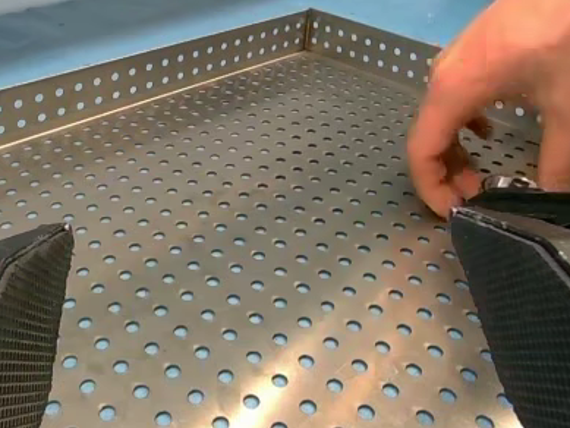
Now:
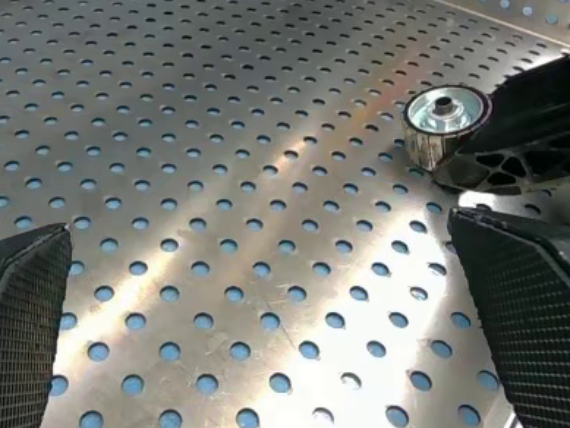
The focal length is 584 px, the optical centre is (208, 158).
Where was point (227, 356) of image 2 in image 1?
out of view
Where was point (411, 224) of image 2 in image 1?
out of view
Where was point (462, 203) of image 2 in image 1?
out of view
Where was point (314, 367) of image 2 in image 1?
out of view
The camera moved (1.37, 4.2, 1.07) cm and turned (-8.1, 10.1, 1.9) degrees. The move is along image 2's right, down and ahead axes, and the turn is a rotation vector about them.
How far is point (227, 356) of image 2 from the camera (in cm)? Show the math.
In image 1: out of view, so can't triangulate
Estimated depth ≈ 17.5 cm
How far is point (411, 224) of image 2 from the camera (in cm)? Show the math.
In image 1: out of view, so can't triangulate
Estimated depth ≈ 22.7 cm
